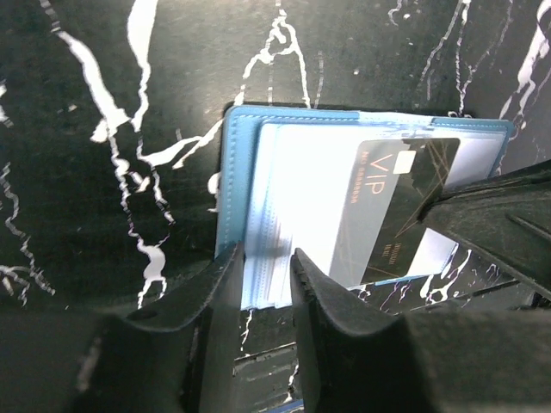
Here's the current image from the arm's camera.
70 mm — is the surface at column 167, row 342 closer than that to the camera? Answer: yep
The surface at column 74, row 65 and the surface at column 388, row 57: which is further from the camera? Answer: surface at column 388, row 57
Depth of the surface at column 379, row 182 from the viewer? (in mm) Roughly is fine. Leave out the unit. Answer: 156
Which of the surface at column 249, row 276 or the surface at column 254, row 332 is the shorter distance from the camera? Answer: surface at column 249, row 276
